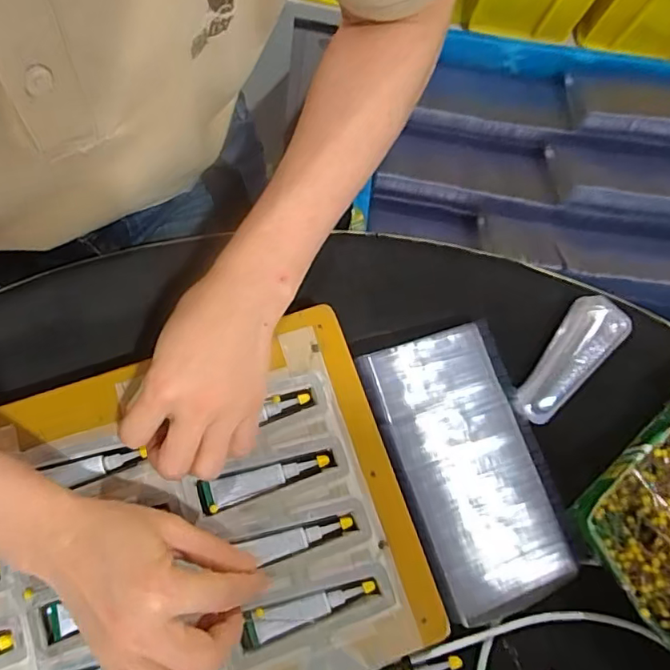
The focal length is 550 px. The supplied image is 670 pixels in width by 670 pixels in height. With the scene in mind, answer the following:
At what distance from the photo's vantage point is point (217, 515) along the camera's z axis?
0.347m

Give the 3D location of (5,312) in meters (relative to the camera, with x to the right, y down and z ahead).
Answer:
(-0.266, -0.018, 0.407)

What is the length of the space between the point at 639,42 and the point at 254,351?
69.9cm

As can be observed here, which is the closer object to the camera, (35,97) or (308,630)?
(35,97)

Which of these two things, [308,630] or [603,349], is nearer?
[308,630]

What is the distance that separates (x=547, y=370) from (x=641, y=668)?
209 millimetres

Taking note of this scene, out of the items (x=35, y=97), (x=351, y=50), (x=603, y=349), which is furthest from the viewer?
(x=603, y=349)

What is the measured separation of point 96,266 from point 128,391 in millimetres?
131

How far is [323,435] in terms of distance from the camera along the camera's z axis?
1.196 feet

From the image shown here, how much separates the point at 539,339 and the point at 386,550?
200 mm

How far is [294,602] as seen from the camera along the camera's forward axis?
1.136ft

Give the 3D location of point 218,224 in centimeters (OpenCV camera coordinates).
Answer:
(-11.0, -10.2, 48.9)

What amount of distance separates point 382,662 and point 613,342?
267mm

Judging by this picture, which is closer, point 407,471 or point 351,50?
point 351,50

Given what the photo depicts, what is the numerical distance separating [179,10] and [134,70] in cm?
3.1

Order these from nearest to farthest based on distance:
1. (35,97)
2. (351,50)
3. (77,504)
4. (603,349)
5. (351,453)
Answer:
1. (35,97)
2. (77,504)
3. (351,50)
4. (351,453)
5. (603,349)

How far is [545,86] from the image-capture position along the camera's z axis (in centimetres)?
71.2

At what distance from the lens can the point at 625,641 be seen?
1.337 ft

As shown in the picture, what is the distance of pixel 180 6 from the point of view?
0.687ft

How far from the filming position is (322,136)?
32.8 cm

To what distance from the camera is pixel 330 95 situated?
1.089 ft

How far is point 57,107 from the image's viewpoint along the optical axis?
0.213 metres

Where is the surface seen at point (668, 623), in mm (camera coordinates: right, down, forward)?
(216, 190, 394)
